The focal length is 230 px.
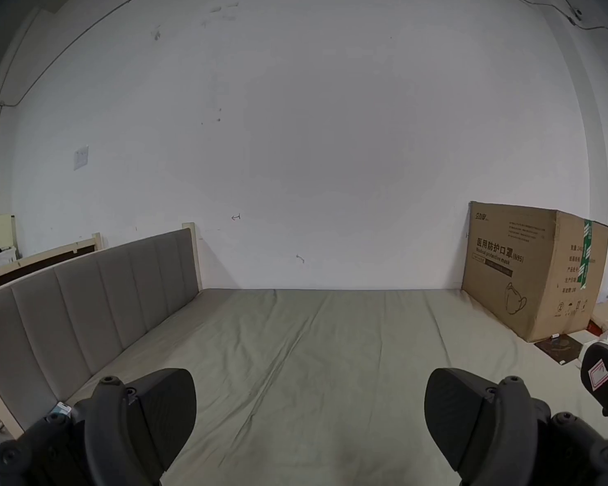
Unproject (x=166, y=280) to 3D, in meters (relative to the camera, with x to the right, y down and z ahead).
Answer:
(-0.616, 0.156, 0.919)

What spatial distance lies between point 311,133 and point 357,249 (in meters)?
0.627

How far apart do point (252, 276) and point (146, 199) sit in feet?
2.727

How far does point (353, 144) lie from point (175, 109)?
103.2 centimetres

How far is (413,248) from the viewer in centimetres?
112.9

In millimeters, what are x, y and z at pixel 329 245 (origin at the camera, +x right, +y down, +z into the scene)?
(129, 11, 1168)

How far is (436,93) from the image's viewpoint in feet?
3.136

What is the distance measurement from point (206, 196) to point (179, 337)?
752mm

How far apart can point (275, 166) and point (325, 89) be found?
1.582 ft

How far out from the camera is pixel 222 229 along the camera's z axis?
1.206 metres

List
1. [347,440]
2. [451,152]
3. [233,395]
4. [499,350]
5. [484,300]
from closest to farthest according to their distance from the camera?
[347,440] → [233,395] → [499,350] → [484,300] → [451,152]

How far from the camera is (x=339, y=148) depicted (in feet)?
3.548

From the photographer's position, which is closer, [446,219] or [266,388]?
[266,388]

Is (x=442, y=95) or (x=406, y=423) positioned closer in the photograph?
(x=406, y=423)

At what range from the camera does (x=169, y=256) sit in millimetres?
955

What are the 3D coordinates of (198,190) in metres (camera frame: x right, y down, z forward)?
(-0.572, -0.295, 1.183)

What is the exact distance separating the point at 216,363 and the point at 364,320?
0.555 meters

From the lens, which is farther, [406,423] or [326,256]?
[326,256]

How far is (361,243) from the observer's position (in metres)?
1.151

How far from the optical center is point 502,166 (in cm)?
97.7

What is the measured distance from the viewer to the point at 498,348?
1.798 ft

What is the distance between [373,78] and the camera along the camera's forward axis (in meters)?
0.987

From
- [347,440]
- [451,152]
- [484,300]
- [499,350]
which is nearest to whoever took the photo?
[347,440]
